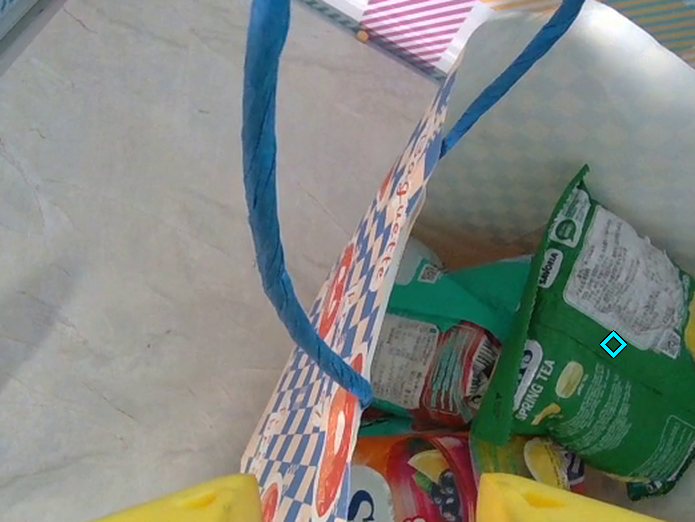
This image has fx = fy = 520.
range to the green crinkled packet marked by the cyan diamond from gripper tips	201 mm
